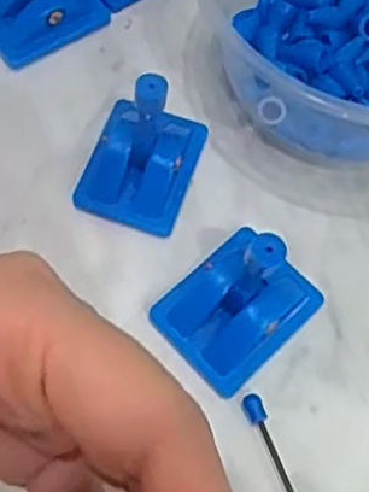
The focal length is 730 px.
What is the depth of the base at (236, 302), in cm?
20.8
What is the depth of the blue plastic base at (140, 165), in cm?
23.2
